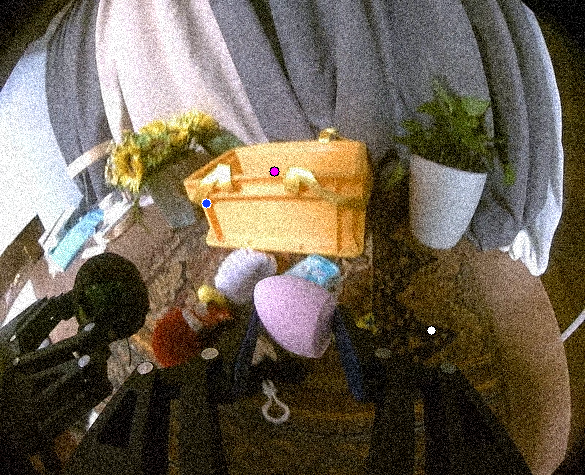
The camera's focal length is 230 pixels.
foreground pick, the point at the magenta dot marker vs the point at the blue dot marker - the point at the blue dot marker
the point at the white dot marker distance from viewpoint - 24 centimeters
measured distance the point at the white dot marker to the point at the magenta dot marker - 42 centimeters
